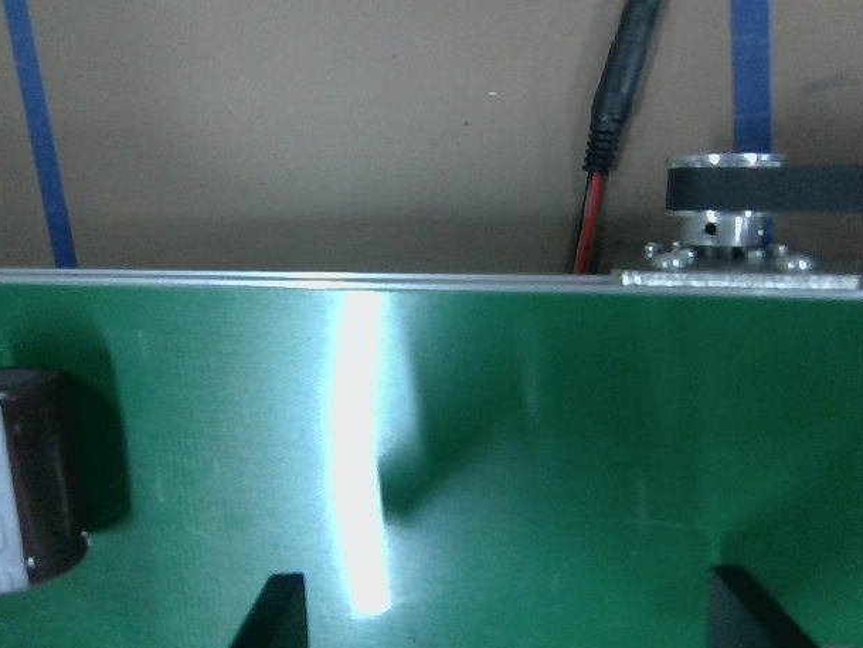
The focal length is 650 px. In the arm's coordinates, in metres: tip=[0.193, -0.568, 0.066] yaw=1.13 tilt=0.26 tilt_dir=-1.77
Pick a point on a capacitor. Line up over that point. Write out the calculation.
Capacitor: at (41, 538)
Going straight down, the gripper lands at: (502, 582)
Offset right in the picture ≈ -0.117 m
Offset up in the picture ≈ 0.008 m
Picture right, in the arm's axes = (cos(yaw), sin(yaw)) = (cos(1.13), sin(1.13)) = (0.427, 0.904)
Picture up, in the arm's axes = (-sin(yaw), cos(yaw)) = (-0.904, 0.427)
Move = offset right × picture right + offset up × picture up = -0.117 × (0.427, 0.904) + 0.008 × (-0.904, 0.427) = (-0.057, -0.102) m
Target = tip + move = (0.193, -0.568) + (-0.057, -0.102) = (0.136, -0.670) m
Distance to move = √((-0.057)² + (-0.102)²) = 0.117 m
Lined up before moving (within 0.02 m)? 0.117 ≥ 0.02, so no
